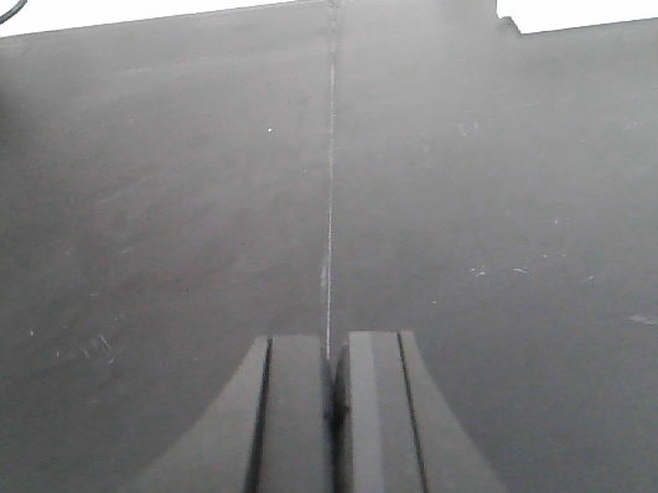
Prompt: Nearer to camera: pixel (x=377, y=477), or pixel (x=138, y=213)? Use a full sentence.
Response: Of pixel (x=377, y=477) and pixel (x=138, y=213), the lower depth value goes to pixel (x=377, y=477).

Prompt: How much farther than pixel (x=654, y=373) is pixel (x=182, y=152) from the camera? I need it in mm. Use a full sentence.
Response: Relative to the camera, pixel (x=182, y=152) is deeper than pixel (x=654, y=373) by 214 millimetres.

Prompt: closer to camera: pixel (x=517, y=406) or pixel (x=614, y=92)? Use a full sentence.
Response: Of pixel (x=517, y=406) and pixel (x=614, y=92), the one in front from the camera's view is pixel (x=517, y=406).

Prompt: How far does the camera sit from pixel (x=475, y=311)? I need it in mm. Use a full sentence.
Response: Seen from the camera, pixel (x=475, y=311) lies at a depth of 303 millimetres.

